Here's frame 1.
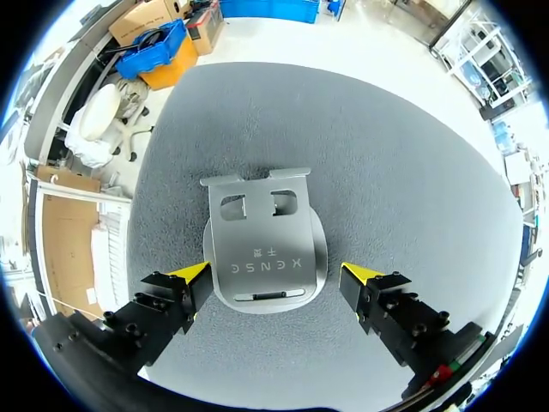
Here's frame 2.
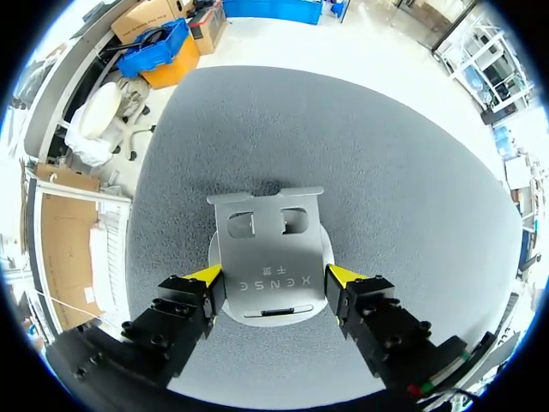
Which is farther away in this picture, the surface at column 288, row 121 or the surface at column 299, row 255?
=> the surface at column 288, row 121
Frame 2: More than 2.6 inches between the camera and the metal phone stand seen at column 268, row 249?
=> yes
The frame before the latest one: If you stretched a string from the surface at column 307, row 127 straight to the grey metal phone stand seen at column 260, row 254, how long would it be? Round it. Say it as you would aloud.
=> four inches
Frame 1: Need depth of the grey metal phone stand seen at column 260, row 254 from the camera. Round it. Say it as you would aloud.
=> four inches
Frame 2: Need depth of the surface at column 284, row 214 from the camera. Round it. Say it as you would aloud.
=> four inches
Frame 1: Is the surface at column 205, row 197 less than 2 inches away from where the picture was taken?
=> no
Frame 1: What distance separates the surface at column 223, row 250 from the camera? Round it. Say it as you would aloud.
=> four inches
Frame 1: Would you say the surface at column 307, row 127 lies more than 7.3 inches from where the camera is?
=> no
